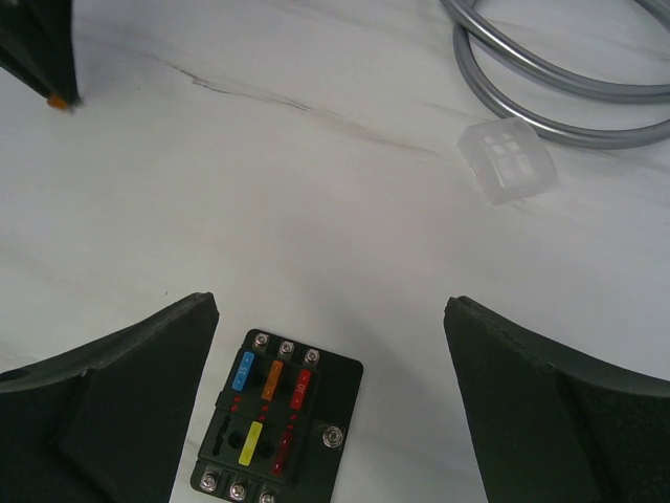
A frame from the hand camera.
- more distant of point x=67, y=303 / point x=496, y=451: Point x=67, y=303.
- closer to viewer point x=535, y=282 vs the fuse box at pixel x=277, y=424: The fuse box at pixel x=277, y=424.
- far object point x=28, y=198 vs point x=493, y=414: Point x=28, y=198.
